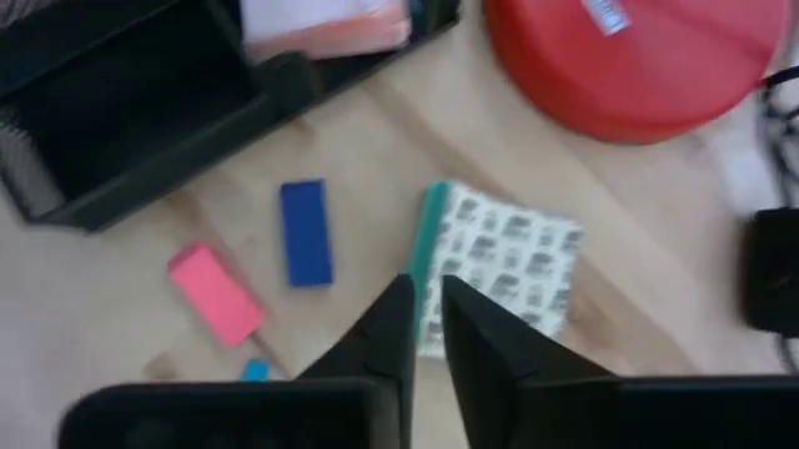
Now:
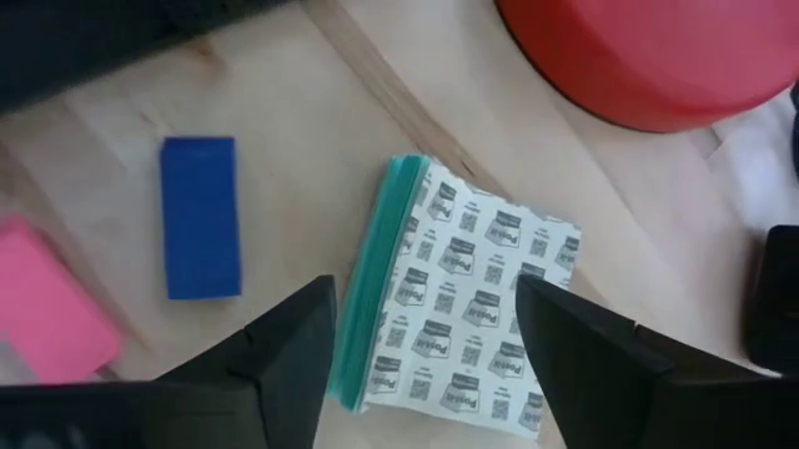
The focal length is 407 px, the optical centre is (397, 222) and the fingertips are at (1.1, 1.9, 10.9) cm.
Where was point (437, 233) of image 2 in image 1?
[465, 234]
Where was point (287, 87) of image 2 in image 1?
[355, 142]
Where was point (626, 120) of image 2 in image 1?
[613, 138]
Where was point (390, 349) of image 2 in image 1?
[436, 317]
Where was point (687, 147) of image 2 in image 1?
[672, 152]
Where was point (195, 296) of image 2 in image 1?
[306, 284]
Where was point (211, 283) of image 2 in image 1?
[316, 276]
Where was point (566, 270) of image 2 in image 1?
[570, 255]
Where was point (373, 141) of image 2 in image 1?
[416, 173]
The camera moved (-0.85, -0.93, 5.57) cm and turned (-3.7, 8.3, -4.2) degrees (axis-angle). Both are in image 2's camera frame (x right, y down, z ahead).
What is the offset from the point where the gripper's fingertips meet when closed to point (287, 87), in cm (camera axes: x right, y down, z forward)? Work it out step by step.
Same point in image 1: (355, 142)
Lens distortion: small
With the camera's turn undone = (355, 142) rotated by (3.7, -8.3, 4.2) degrees = (300, 107)
Shift in y = 107 − 87 = 20 px
Pixels from centre = 107 − 222 = -115 px
Depth = (focal length × move down − pixels from centre × move ahead) ÷ shift = (407 × (-0.93) − (-115) × 5.57) ÷ 20 = (-378.51 − (-640.55)) ÷ 20 = 262.04 ÷ 20 = 13.1 cm
Right of the camera = (x − centre x) × depth ÷ focal length = (287 − 397) × 13.1 ÷ 407 = -3.5 cm
Down from the camera = (y − centre y) × depth ÷ focal length = (87 − 222) × 13.1 ÷ 407 = -4.3 cm
Offset = (right, down, depth) − fingertips = (-3.5, -4.3, 13.1) − (1.1, 1.9, 10.9) = (-4.6, -6.2, 2.2) cm
If I closed now, would that point be between the fingertips? no
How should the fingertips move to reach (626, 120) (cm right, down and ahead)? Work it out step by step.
Same point in image 1: (613, 138)
Lens distortion: small
With the camera's turn undone = (613, 138) rotated by (3.7, -8.3, 4.2) degrees = (551, 130)
Shift in x = 551 − 626 = -75 px
Pixels from centre = 551 − 397 = 154 px
Depth = (focal length × move right − pixels from centre × move ahead) ÷ shift = (407 × (-0.85) − 154 × 5.57) ÷ (-75) = (-345.95 − 857.78) ÷ (-75) = -1203.73 ÷ (-75) = 16.0 cm
Right of the camera = (x − centre x) × depth ÷ focal length = (626 − 397) × 16.0 ÷ 407 = 9.0 cm
Down from the camera = (y − centre y) × depth ÷ focal length = (120 − 222) × 16.0 ÷ 407 = -4.0 cm
Offset = (right, down, depth) − fingertips = (9.0, -4.0, 16.0) − (1.1, 1.9, 10.9) = (7.9, -5.9, 5.1) cm
If I closed now, would that point be between the fingertips? no
